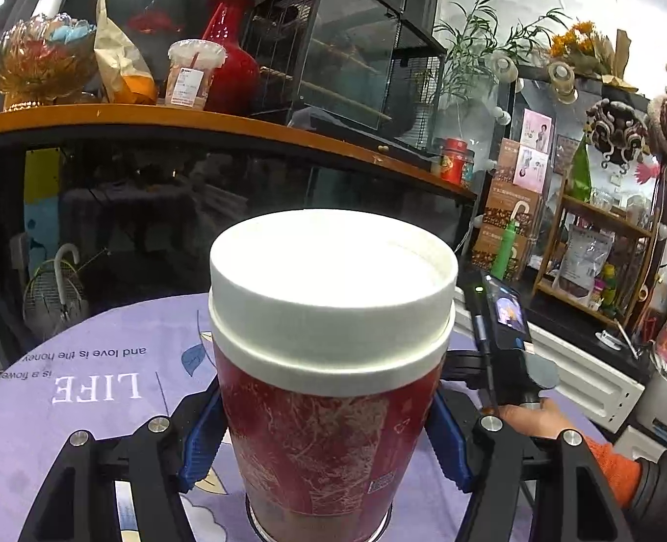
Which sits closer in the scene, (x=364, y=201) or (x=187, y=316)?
(x=187, y=316)

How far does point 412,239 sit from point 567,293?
3.117ft

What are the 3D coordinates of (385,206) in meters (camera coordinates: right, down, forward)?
(0.244, -0.303, 1.373)

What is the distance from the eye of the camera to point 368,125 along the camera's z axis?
771 mm

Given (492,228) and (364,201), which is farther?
(364,201)

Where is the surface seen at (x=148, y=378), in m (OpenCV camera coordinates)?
(-0.193, 0.110, 0.256)

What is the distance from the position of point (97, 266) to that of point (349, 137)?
0.681m

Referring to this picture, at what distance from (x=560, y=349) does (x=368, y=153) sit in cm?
66.4

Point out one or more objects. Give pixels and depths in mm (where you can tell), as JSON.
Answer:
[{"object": "red vase", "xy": [230, 61]}, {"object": "orange-edged counter", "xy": [179, 122], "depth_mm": 349}, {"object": "white lid", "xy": [329, 364], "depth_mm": 57}, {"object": "purple flowered tablecloth", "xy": [80, 423]}]

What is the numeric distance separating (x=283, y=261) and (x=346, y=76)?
86.2cm

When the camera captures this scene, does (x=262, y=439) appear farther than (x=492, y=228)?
No

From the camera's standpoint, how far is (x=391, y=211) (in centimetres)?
138.2

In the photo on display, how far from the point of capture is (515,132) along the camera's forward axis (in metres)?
0.907

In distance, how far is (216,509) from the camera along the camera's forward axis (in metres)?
0.152

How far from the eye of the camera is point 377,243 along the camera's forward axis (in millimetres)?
86

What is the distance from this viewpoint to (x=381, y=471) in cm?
7.7

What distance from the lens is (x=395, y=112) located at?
1.167 m

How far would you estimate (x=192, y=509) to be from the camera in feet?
0.477
